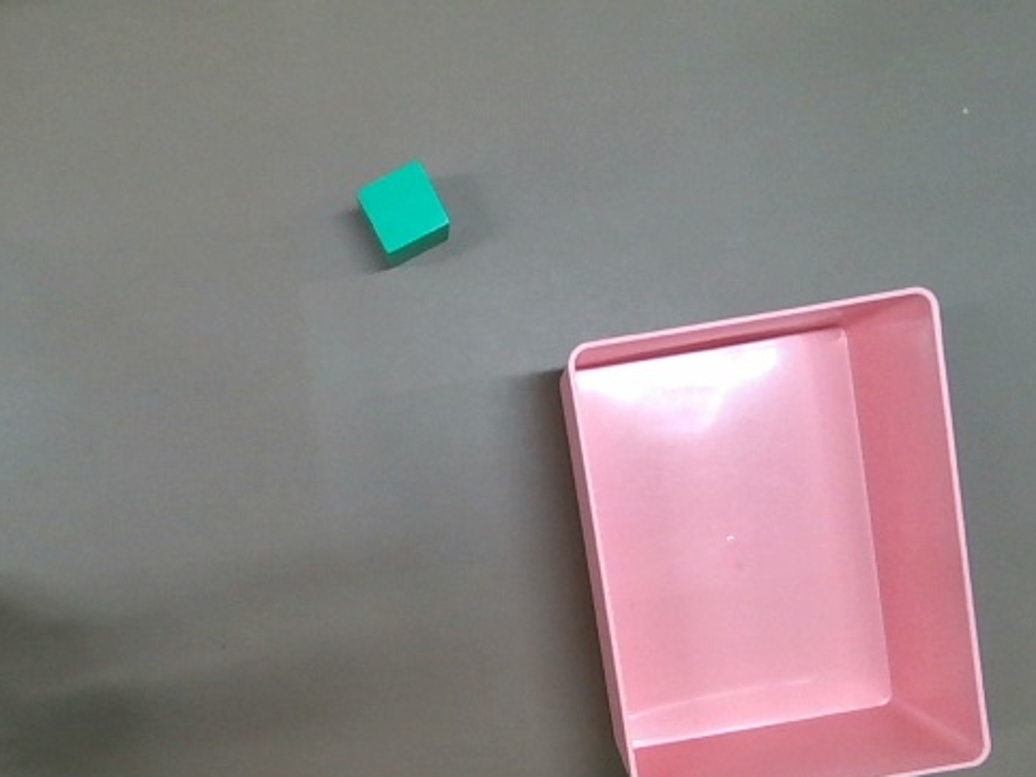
After a vertical flip of this frame, where would the pink bin at (764, 460) appear: right or left?
Right.
From which side should air be blown at the pink bin at (764, 460) to move it toward the photo's middle, left or right?
Right.
